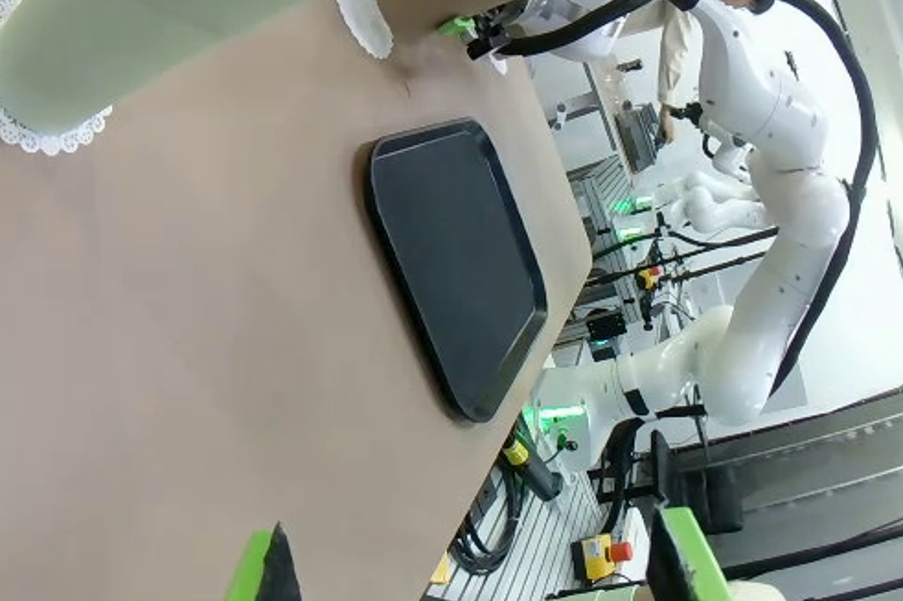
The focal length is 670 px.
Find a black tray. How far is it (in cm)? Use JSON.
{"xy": [440, 203], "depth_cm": 70.0}
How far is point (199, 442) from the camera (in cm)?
30.2
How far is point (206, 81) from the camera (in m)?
0.385
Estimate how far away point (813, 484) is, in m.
3.526
